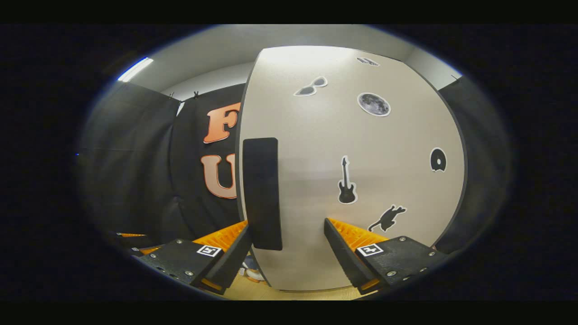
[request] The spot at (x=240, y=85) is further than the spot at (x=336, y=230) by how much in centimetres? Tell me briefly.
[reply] The spot at (x=240, y=85) is farther by 64.4 centimetres.
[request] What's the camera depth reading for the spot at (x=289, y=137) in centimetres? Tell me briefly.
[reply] It's roughly 15.3 centimetres from the lens.
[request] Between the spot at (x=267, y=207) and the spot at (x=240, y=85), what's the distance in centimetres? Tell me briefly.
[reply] Looks like 106.8 centimetres.
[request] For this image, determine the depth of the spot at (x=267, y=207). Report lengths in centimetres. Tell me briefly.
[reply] Depth: 12.4 centimetres.
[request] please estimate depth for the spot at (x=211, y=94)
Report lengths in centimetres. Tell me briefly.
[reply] 69.7 centimetres.
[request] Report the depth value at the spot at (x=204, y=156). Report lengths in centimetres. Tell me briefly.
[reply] Estimated at 69.9 centimetres.
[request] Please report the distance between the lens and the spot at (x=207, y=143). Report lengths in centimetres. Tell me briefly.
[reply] About 71.3 centimetres from the camera.
